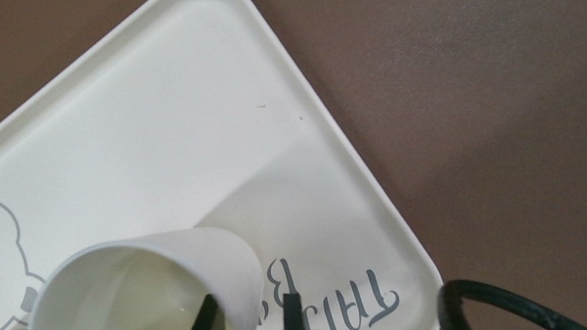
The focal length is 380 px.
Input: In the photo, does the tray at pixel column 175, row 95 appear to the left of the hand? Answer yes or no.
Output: yes
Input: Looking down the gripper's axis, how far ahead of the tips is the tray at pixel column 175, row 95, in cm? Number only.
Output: 5.2
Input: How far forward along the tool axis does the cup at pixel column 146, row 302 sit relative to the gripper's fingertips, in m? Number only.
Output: 0.022
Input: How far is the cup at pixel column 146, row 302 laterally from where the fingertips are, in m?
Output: left by 0.053
